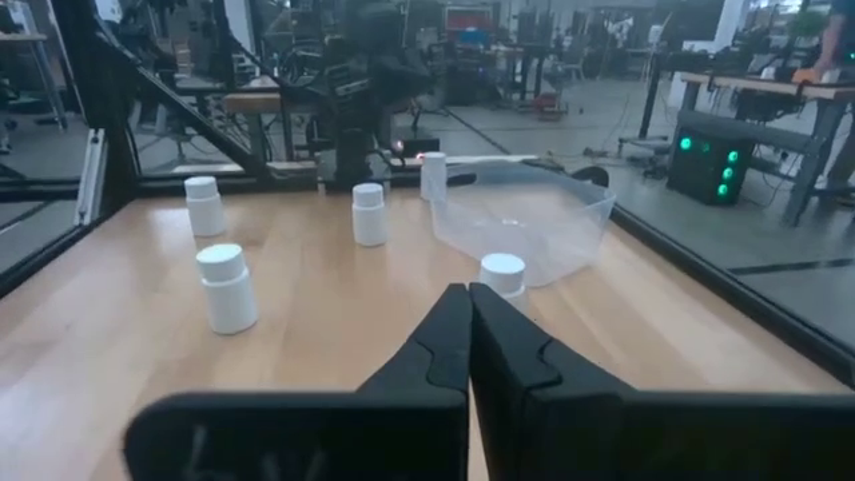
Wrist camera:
Looking down the gripper's axis, how far ahead of the tips is the white cap at [502, 266] (m)? Number only. 0.222
Looking down the gripper's axis, how far ahead of the tips is the bottle at [369, 207] (m)? Number only. 0.395
The white cap at [502, 266] left of the gripper? (yes/no) No
Measure the sideways offset of the bottle at [369, 207] from the jaws. I need it in m. Number only. Positive means right. -0.078
